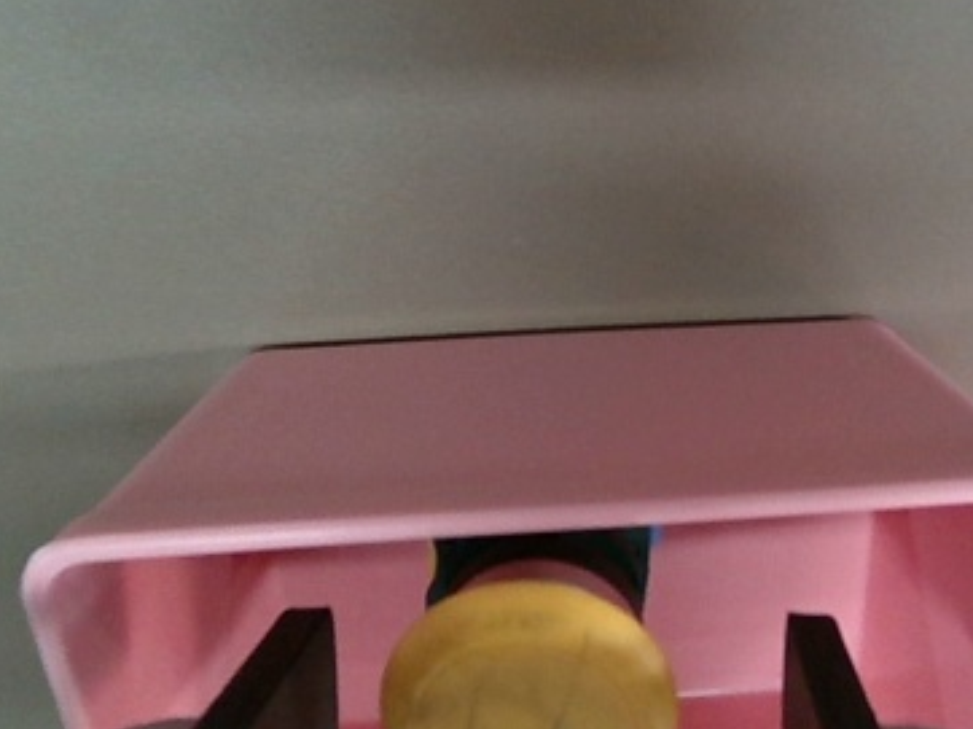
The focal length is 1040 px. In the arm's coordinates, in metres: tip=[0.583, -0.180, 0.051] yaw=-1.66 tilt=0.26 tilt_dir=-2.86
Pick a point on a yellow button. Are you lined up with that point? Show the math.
Yellow button: at (528, 716)
Going straight down, the gripper lands at: (567, 660)
Offset right in the picture ≈ -0.006 m
Offset up in the picture ≈ 0.016 m, ignoring height (the point only appears below the landing spot because of the viewpoint)
Picture right, in the arm's axes = (cos(yaw), sin(yaw)) = (cos(-1.66), sin(-1.66)) = (-0.089, -0.996)
Picture up, in the arm's axes = (-sin(yaw), cos(yaw)) = (0.996, -0.089)
Move = offset right × picture right + offset up × picture up = -0.006 × (-0.089, -0.996) + 0.016 × (0.996, -0.089) = (0.016, 0.005) m
Goal = tip + move = (0.583, -0.180) + (0.016, 0.005) = (0.599, -0.175) m
Length of the move = √(0.016² + 0.005²) = 0.017 m
Lined up (within 0.02 m)? 0.017 < 0.02, so yes
